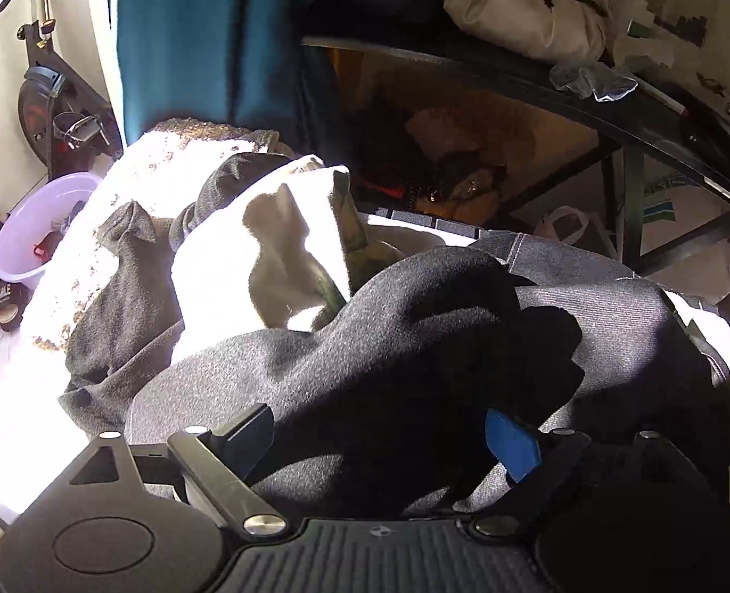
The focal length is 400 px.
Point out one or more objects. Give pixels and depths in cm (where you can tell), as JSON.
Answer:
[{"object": "teal curtain", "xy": [186, 43], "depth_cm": 34.6}, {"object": "exercise bike", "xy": [52, 107]}, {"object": "white cloth", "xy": [249, 261], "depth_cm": 21.1}, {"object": "cream bag", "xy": [526, 10], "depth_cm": 33.6}, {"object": "grey knit garment", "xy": [324, 356]}]

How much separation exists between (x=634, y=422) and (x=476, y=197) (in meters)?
0.636

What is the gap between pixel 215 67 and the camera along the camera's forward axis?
38.6 cm

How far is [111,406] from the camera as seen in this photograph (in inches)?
11.62

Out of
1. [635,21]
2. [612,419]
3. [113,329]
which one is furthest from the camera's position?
[635,21]

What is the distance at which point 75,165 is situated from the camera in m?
1.075

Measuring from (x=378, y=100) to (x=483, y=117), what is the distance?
25.1 cm

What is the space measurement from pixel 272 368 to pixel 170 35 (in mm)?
398

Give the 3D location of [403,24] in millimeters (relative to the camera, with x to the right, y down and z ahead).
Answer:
(45, -351, 422)

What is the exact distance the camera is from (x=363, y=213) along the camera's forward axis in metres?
0.506

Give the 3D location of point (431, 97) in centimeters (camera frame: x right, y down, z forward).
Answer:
(15.3, -47.7, 85.4)

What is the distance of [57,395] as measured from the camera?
30.7 centimetres

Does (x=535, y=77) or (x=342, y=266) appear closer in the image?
(x=342, y=266)

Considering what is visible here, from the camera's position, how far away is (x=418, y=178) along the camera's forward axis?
71.3 centimetres

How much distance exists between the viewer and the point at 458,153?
0.735 metres

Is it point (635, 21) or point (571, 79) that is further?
point (635, 21)

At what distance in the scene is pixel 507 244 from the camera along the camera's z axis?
0.434m

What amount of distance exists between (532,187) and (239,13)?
875 millimetres
